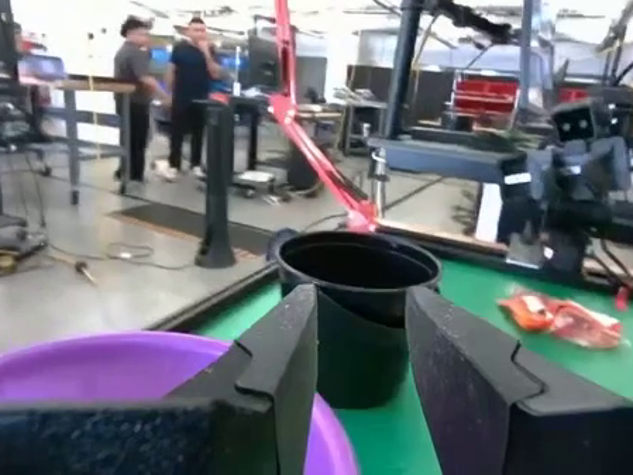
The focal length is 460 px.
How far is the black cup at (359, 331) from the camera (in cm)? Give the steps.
Actual size ≈ 16.7 cm
Endpoints: (359, 234), (359, 408)
Size in pixels = 408 - 234 = 174 px
Distance from the camera = focal length * actual size / size in pixels = 460 * 16.7 / 174 = 44.1 cm
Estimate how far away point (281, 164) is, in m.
5.189
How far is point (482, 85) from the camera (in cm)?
553.5
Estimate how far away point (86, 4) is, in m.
4.475
